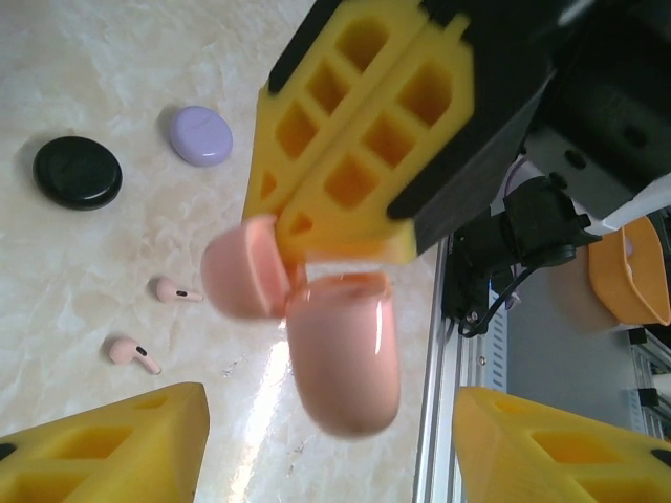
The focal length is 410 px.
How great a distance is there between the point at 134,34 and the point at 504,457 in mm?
388

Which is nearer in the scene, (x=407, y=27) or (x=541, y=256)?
(x=407, y=27)

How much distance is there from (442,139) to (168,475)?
79 mm

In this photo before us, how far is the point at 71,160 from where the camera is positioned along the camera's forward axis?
0.26 metres

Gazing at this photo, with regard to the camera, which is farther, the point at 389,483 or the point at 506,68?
the point at 389,483

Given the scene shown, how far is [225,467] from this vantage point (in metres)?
0.27

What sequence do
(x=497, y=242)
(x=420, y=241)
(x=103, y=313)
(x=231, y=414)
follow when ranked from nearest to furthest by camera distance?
1. (x=420, y=241)
2. (x=103, y=313)
3. (x=231, y=414)
4. (x=497, y=242)

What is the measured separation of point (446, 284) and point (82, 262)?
35.6 centimetres

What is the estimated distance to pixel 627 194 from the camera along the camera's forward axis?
103 mm

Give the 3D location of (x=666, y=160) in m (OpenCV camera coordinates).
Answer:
(0.075, -0.021, 0.090)

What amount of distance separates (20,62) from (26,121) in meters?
0.04

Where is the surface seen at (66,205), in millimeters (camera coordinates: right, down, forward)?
(-162, -30, 253)

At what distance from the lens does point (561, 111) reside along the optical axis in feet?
0.34

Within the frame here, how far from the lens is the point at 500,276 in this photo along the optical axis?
53.8cm

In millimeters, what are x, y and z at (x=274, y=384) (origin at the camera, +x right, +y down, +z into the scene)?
(-41, 97, 310)

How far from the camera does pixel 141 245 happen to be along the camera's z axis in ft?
0.93

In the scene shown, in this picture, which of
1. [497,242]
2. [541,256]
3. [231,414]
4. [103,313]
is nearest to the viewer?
[103,313]

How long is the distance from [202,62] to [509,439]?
387 millimetres

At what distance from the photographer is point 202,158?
317mm

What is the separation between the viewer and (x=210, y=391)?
0.28 m

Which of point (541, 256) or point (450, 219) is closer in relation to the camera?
point (450, 219)

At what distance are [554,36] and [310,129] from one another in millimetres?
53

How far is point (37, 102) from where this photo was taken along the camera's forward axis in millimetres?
272
